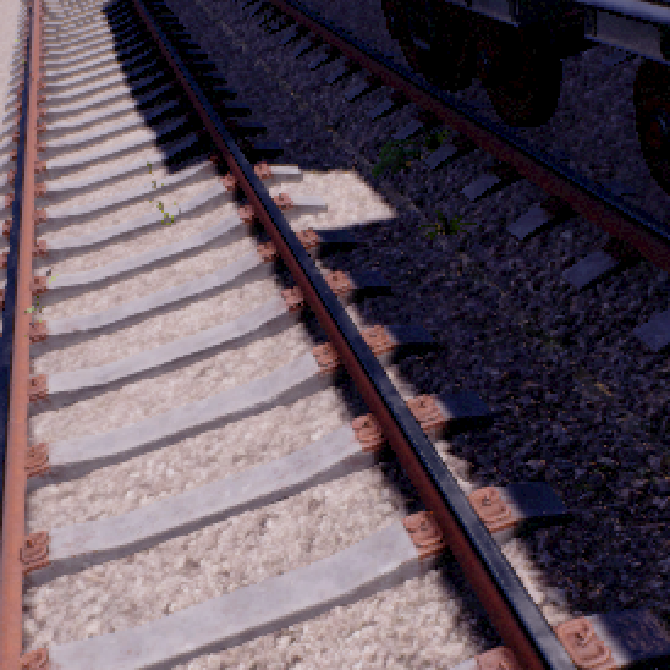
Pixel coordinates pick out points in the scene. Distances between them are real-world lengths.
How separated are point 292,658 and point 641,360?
248 cm

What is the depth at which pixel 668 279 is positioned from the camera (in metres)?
4.76

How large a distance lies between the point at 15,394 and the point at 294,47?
25.2ft

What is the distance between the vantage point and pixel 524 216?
18.9 ft

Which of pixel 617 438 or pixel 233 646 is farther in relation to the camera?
pixel 617 438

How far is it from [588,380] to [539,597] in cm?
158

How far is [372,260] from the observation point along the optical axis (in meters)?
5.80

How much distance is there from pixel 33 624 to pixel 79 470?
1.05 m

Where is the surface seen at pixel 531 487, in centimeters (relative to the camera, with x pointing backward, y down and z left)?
(-352, 71, -88)

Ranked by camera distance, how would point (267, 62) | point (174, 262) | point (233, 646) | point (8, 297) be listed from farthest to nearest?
point (267, 62) > point (174, 262) > point (8, 297) > point (233, 646)

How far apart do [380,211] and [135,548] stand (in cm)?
372

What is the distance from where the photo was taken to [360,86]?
8891 mm

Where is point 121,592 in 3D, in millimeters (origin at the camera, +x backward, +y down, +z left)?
(-3573, 1250, 1035)

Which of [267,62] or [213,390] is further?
[267,62]

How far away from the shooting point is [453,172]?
675 centimetres

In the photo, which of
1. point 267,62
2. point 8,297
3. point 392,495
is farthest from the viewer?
point 267,62

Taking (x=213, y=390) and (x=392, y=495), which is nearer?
(x=392, y=495)

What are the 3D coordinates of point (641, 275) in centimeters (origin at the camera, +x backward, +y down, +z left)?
(-488, -32, -181)

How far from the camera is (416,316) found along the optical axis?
507 centimetres

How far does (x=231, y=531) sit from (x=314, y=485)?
0.48 metres

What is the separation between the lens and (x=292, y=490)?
153 inches

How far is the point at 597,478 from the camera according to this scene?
12.1 feet

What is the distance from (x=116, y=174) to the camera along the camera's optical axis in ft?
27.0
